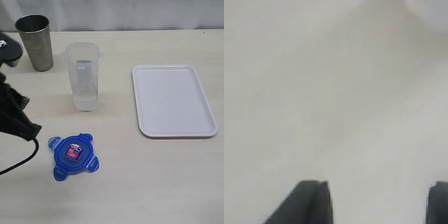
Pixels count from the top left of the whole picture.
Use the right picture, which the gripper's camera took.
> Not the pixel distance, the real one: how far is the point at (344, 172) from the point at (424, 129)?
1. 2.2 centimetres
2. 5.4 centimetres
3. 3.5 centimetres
2. 5.4 centimetres
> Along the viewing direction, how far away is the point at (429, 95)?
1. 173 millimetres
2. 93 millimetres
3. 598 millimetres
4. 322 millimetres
4. 322 millimetres
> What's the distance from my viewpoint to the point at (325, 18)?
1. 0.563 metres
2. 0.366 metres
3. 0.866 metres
2. 0.366 metres
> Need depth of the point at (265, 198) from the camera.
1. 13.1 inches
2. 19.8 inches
1. 13.1 inches
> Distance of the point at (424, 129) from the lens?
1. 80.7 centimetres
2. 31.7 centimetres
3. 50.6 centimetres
2. 31.7 centimetres
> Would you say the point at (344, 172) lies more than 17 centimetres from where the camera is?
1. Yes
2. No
1. Yes
